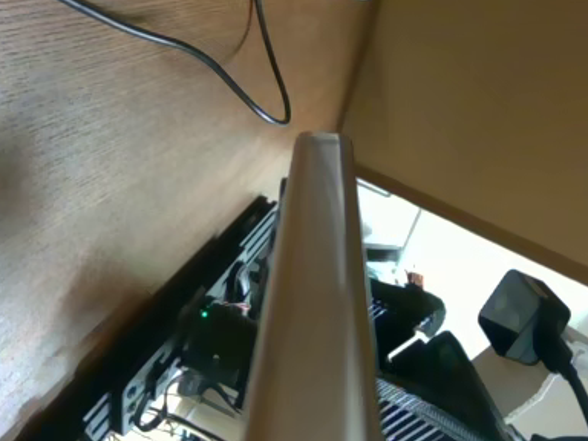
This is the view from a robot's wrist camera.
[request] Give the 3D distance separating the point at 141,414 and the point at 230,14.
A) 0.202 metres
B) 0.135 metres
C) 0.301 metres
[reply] C)
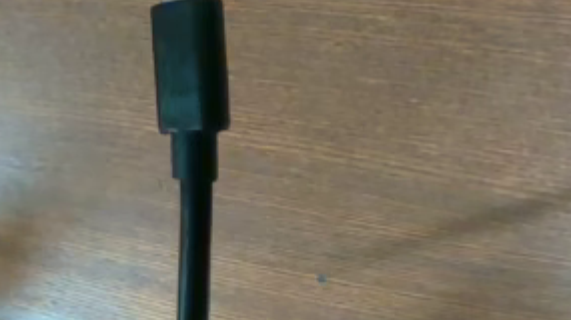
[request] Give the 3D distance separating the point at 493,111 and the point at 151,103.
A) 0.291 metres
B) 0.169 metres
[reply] B)
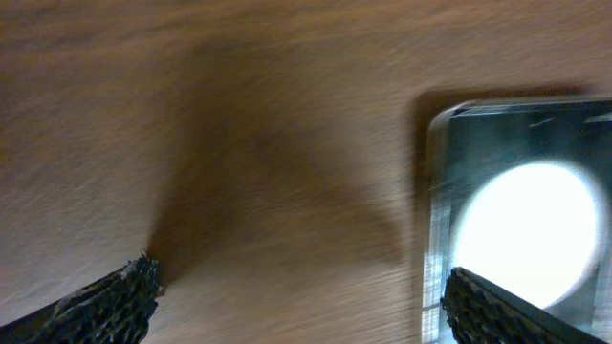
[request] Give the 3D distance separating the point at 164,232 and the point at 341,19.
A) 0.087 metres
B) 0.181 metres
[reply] A)
